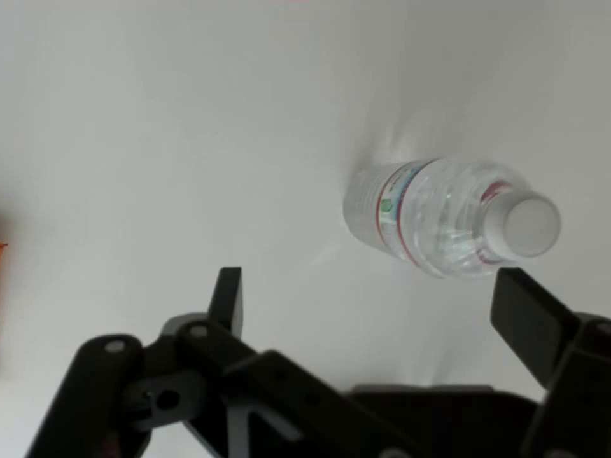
> Can you tell how much farther the camera is from the surface at 63,268 than from the bottle located at 432,212 in cm?
13.0 centimetres.
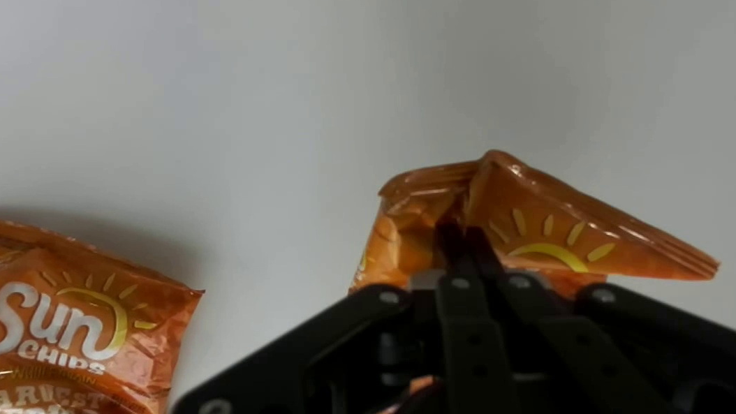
> Can you tell how much farther the camera is from the orange packet located at 540,225 than from the surface at 470,405 in cm?
8.3 centimetres.
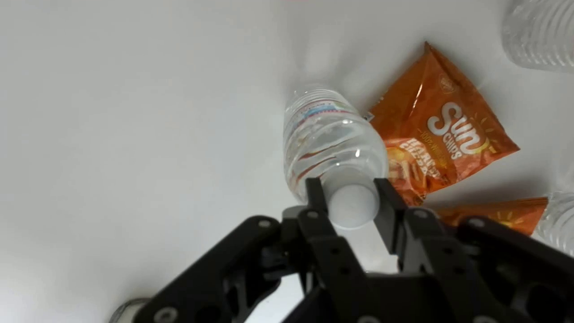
> Can you tell how much farther the camera is from the surface at 41,261 than from the bottle located at 329,135 in cm?
23.7 centimetres.
